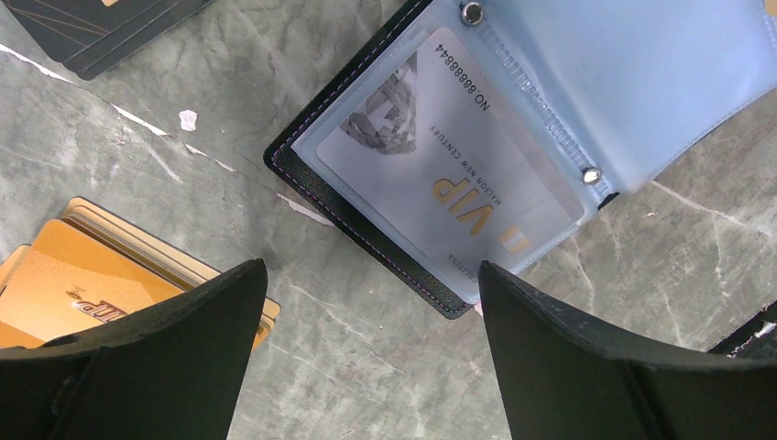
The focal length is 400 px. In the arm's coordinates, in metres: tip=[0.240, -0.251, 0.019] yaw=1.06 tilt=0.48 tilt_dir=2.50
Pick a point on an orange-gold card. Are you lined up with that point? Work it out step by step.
Orange-gold card: at (76, 286)
Spot straight below the gripper: (370, 259)
Offset right in the image ≈ -0.110 m
Offset up in the image ≈ -0.006 m
Image right, in the arm's axes = (cos(yaw), sin(yaw)) = (cos(1.06), sin(1.06)) = (0.489, 0.872)
Image up, in the arm's axes = (-sin(yaw), cos(yaw)) = (-0.872, 0.489)
Move = offset right * image right + offset up * image up = -0.110 * (0.489, 0.872) + (-0.006) * (-0.872, 0.489) = (-0.049, -0.099) m
Target = tip + move = (0.240, -0.251) + (-0.049, -0.099) = (0.191, -0.350) m
Length of the move = sqrt((-0.049)^2 + (-0.099)^2) = 0.110 m
Lined up (within 0.02 m)? 0.110 >= 0.02, so no
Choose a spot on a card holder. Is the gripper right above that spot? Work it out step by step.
Card holder: at (443, 150)
Spot straight below the gripper: (370, 259)
Offset right in the image ≈ 0.023 m
Offset up in the image ≈ 0.046 m
Image right, in the arm's axes = (cos(yaw), sin(yaw)) = (cos(1.06), sin(1.06)) = (0.489, 0.872)
Image up, in the arm's axes = (-sin(yaw), cos(yaw)) = (-0.872, 0.489)
Move = offset right * image right + offset up * image up = 0.023 * (0.489, 0.872) + 0.046 * (-0.872, 0.489) = (-0.029, 0.043) m
Target = tip + move = (0.240, -0.251) + (-0.029, 0.043) = (0.211, -0.208) m
Length of the move = sqrt((-0.029)^2 + 0.043^2) = 0.052 m
Lined up (within 0.02 m)? 0.052 >= 0.02, so no
